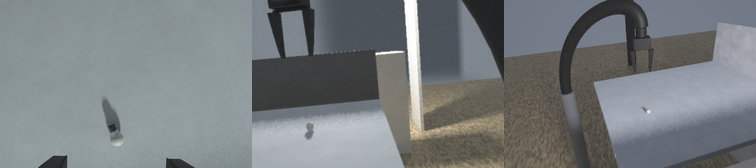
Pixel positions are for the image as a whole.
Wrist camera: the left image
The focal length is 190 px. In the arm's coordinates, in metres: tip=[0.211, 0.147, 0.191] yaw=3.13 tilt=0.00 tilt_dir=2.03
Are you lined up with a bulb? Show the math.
Bulb: at (114, 135)
Going straight down, the gripper lands at: (108, 105)
Offset right in the picture ≈ 0.011 m
Offset up in the picture ≈ -0.043 m
Picture right, in the arm's axes = (cos(yaw), sin(yaw)) = (cos(3.13), sin(3.13)) = (-1.000, 0.012)
Picture up, in the arm's axes = (-sin(yaw), cos(yaw)) = (-0.012, -1.000)
Move = offset right × picture right + offset up × picture up = 0.011 × (-1.000, 0.012) + (-0.043) × (-0.012, -1.000) = (-0.010, 0.043) m
Goal = tip + move = (0.211, 0.147) + (-0.010, 0.043) = (0.201, 0.190) m
Distance to move = √((-0.010)² + 0.043²) = 0.044 m
Lined up (within 0.02 m)? 0.044 ≥ 0.02, so no
